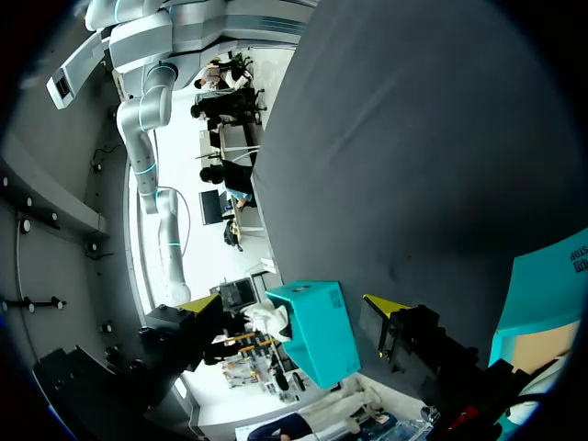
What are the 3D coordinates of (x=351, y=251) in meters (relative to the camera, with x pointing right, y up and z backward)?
(0.134, -0.059, -0.423)

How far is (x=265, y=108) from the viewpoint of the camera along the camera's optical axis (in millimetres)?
2736

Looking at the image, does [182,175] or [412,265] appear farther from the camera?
[182,175]

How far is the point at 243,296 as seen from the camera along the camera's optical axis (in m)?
2.61

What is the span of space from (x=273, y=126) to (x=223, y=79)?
3.88 metres

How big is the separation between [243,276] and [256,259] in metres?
0.37

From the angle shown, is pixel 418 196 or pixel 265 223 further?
pixel 265 223

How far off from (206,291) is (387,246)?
10.184 feet

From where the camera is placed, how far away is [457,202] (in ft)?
0.60

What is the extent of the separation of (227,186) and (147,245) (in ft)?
6.37

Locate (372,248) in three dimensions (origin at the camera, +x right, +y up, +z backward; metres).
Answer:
(0.158, -0.046, -0.358)

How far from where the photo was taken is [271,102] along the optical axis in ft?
8.32

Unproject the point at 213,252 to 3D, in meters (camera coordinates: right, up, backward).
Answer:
(-1.306, -0.449, -3.018)

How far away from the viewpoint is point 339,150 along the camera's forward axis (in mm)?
385

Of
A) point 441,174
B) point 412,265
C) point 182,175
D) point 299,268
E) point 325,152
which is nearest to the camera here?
point 441,174

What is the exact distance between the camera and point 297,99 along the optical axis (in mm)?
485

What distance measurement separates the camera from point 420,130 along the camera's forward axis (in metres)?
0.21

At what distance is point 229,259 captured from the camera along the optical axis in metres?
3.07

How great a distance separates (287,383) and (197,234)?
8.867 feet

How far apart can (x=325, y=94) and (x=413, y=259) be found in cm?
39.0

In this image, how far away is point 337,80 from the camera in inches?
12.55

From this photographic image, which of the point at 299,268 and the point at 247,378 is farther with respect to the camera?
the point at 247,378

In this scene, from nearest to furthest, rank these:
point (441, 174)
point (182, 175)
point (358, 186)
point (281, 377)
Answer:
point (441, 174)
point (358, 186)
point (281, 377)
point (182, 175)
